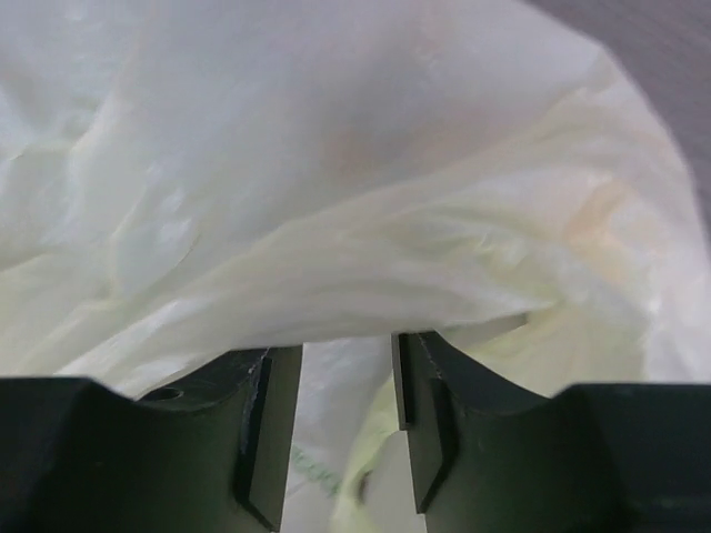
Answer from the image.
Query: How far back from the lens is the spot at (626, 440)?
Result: The depth is 1.5 inches.
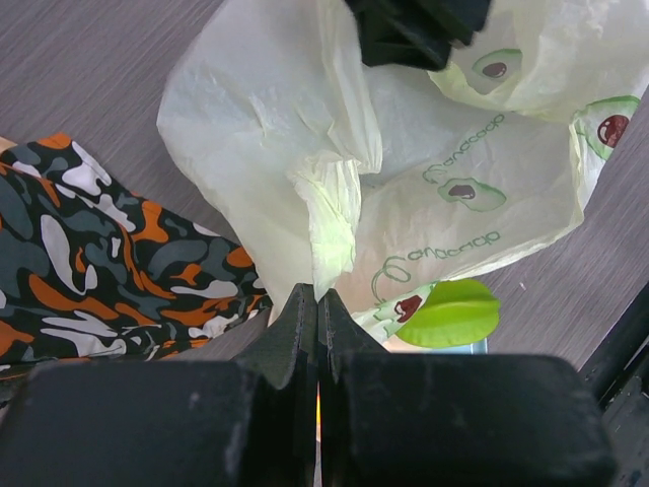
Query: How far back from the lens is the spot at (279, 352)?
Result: The depth is 3.4 inches.
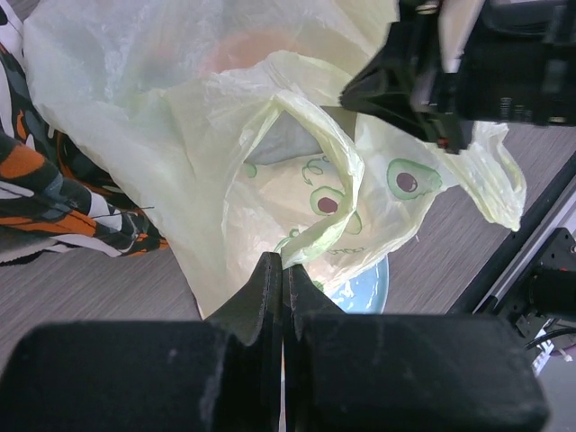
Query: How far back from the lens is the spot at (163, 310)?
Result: The depth is 12.7 inches.
